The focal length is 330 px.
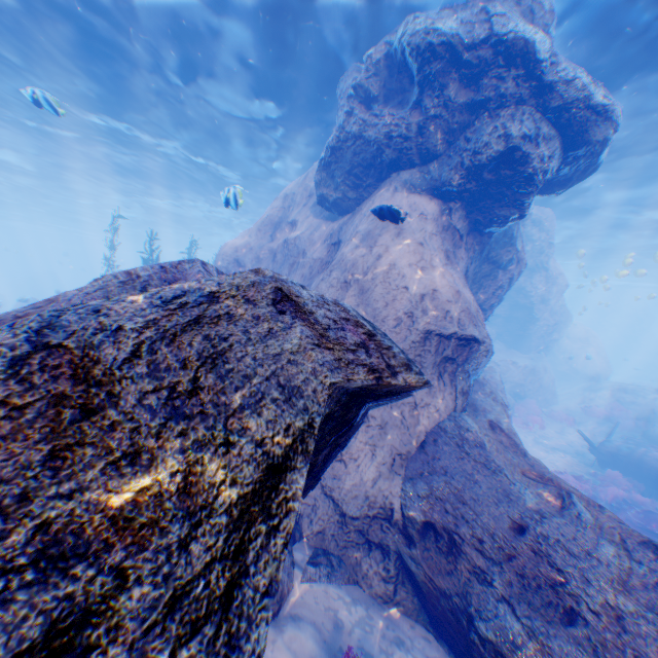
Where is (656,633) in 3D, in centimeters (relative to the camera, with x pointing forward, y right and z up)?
(333, 331, -309)

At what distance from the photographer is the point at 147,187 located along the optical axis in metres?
25.1

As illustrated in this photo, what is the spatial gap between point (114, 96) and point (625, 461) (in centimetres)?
2574

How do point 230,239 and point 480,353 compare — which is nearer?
point 480,353

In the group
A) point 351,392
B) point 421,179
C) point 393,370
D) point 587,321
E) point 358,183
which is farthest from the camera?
point 587,321

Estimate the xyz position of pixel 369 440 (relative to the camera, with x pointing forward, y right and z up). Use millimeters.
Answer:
(5688, 702, -1928)

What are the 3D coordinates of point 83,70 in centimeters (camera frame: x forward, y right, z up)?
(1189, -886, 935)

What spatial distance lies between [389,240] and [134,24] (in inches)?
395

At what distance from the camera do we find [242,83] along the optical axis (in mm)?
11664

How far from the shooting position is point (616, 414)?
19.8m

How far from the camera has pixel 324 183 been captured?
32.5 feet

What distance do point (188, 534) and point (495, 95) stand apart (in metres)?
8.68

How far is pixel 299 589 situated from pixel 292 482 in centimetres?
424

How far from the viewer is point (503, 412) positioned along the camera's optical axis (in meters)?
7.34

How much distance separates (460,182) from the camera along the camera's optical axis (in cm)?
750

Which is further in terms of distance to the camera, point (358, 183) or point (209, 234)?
point (209, 234)

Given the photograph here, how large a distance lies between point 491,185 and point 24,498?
8842 mm

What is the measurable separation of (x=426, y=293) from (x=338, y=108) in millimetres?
7119

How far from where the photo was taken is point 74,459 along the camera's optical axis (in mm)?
1151

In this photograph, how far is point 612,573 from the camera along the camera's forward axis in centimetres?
371

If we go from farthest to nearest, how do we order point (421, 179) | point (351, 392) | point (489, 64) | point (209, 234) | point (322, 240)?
point (209, 234), point (322, 240), point (421, 179), point (489, 64), point (351, 392)

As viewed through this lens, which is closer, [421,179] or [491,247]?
[421,179]

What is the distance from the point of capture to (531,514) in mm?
4324
